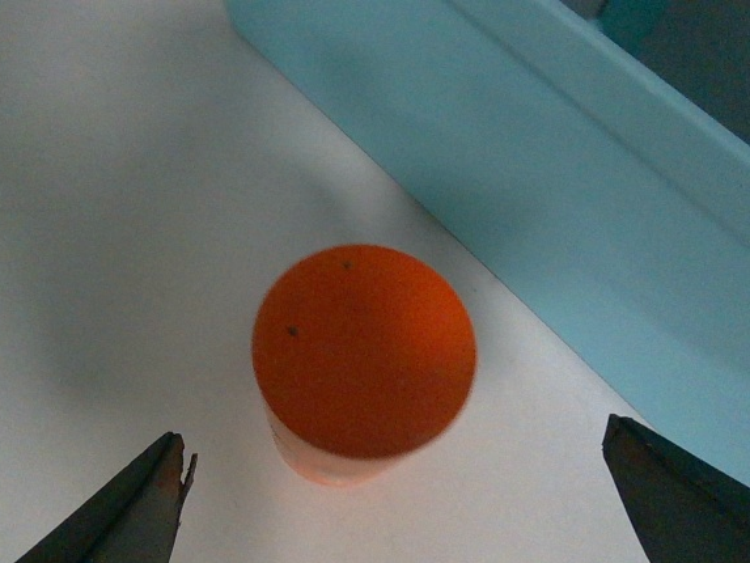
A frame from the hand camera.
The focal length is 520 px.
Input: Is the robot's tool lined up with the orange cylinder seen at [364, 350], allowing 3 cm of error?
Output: yes
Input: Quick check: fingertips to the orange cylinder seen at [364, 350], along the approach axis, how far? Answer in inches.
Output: 0.4 in
